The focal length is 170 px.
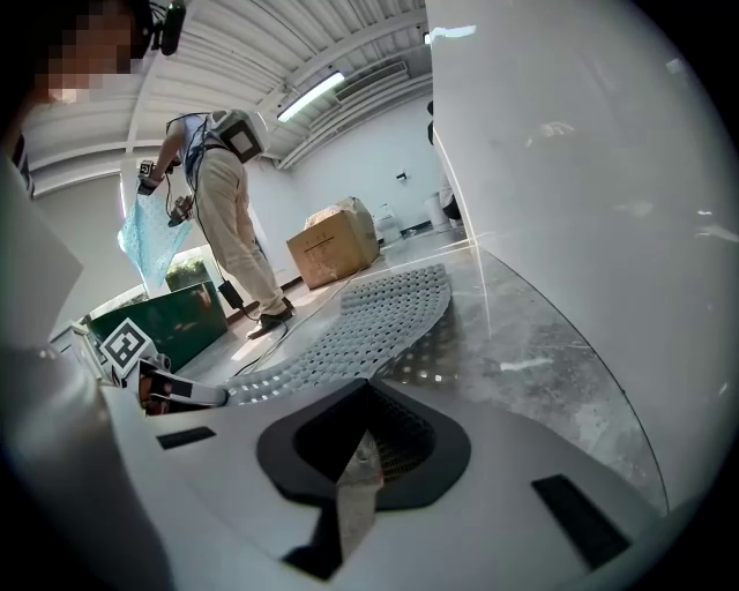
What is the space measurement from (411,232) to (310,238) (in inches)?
95.10

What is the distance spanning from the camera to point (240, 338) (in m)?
0.914

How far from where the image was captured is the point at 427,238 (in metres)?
1.518

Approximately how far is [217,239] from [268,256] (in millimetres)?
2473

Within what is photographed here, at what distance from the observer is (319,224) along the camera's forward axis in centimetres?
121.6

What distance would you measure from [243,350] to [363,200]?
11.432 feet

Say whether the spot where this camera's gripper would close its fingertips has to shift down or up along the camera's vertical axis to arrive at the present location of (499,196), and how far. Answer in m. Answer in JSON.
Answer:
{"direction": "up", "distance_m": 0.277}

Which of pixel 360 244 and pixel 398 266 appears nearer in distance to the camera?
pixel 398 266

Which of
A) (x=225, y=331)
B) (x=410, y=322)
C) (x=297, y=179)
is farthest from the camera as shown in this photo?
(x=297, y=179)

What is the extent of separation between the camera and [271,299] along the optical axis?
78.8cm

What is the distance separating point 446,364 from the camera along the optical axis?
230mm

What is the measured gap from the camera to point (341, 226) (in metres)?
1.192

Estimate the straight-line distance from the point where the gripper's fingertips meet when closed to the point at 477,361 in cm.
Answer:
19.3

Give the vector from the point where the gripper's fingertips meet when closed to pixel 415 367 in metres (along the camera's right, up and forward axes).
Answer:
(0.081, -0.061, 0.143)

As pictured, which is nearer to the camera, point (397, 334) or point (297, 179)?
point (397, 334)

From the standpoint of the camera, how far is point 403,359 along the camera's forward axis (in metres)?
0.255

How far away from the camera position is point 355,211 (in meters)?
1.423

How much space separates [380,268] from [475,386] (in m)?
0.946

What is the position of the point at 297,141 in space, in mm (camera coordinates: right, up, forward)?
(-1526, 3359, 2945)

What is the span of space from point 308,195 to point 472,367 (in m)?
4.445

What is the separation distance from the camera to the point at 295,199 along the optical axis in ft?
11.426

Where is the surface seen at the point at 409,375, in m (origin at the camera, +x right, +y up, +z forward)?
(0.063, -0.122, 0.240)

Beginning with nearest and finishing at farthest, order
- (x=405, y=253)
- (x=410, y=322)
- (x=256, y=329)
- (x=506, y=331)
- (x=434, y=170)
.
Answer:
(x=506, y=331) < (x=410, y=322) < (x=256, y=329) < (x=405, y=253) < (x=434, y=170)

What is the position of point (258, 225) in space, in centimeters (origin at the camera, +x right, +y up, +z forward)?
(-188.5, 118.4, 262.2)

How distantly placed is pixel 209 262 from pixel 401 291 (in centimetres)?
291.6

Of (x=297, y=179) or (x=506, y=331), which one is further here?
(x=297, y=179)

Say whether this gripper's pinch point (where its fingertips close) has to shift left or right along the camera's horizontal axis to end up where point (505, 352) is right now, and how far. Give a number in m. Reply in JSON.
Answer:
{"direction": "right", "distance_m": 0.197}
